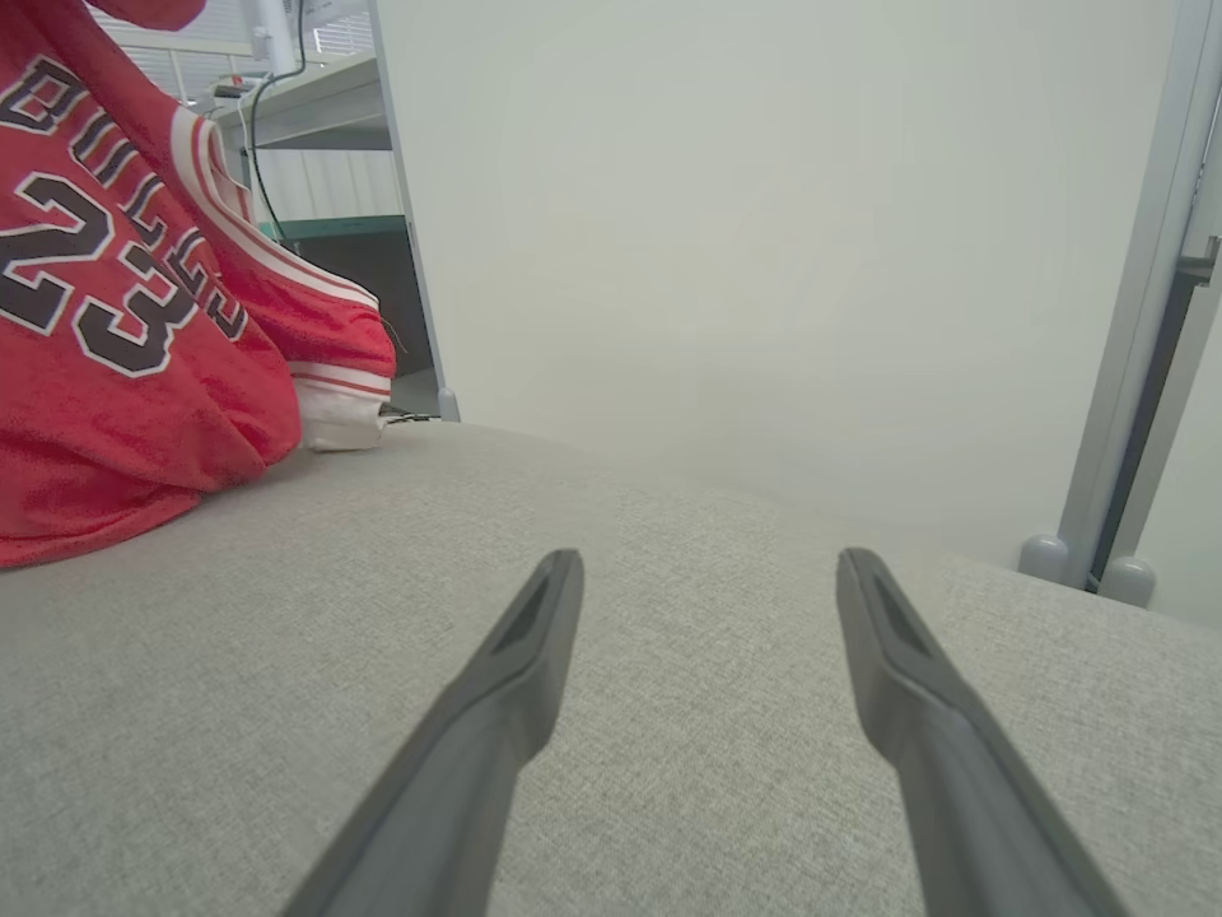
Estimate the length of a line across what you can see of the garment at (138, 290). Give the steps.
Physical size ~ 25.0 cm
Edges: (136, 68), (141, 531)
Apparent size = sqrt((141 - 136)**2 + (531 - 68)**2) = 463 px
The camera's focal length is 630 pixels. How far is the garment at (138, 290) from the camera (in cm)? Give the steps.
Distance = focal length * physical size / apparent size = 630 * 25.0 / 463 = 34.0 cm
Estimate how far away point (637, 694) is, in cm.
20.8
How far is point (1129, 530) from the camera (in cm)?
54.2
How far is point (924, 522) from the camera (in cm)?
65.1
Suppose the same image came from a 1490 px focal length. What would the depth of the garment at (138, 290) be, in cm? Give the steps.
Distance = focal length * physical size / apparent size = 1490 * 25.0 / 463 = 80.5 cm
